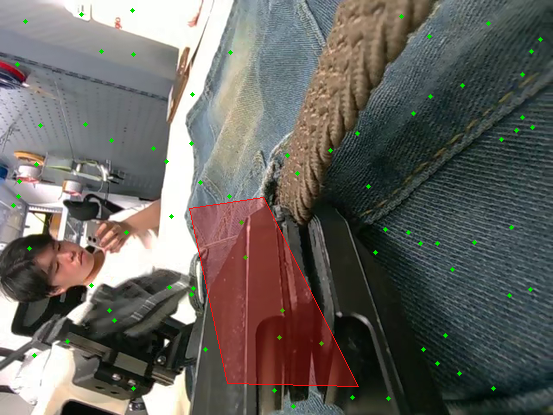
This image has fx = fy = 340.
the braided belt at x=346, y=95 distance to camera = 6.7 cm
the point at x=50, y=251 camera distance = 93.6 cm
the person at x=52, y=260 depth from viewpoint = 93.4 cm
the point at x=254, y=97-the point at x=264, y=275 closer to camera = the point at x=264, y=275
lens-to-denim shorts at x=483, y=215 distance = 7.0 cm
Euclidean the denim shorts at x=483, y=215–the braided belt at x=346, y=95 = 3.8 cm
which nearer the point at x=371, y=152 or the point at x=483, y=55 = the point at x=483, y=55
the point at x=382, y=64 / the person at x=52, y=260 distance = 109.4 cm
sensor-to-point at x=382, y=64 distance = 6.2 cm
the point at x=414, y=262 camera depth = 8.2 cm
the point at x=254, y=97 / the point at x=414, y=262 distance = 17.6 cm
